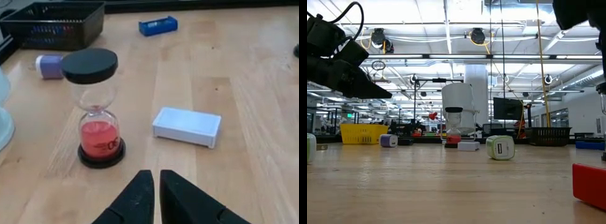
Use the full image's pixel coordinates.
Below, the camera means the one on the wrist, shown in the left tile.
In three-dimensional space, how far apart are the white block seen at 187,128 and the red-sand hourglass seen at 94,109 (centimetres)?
roughly 9.2 centimetres
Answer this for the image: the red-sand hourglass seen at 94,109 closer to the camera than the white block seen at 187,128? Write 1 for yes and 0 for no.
1
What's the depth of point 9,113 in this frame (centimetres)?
roughly 35.6 centimetres
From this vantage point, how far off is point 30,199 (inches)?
roughly 9.7 inches
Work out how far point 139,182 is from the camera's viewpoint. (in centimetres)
roughly 9.2 centimetres
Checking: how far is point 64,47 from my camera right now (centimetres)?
roughly 50.0 centimetres
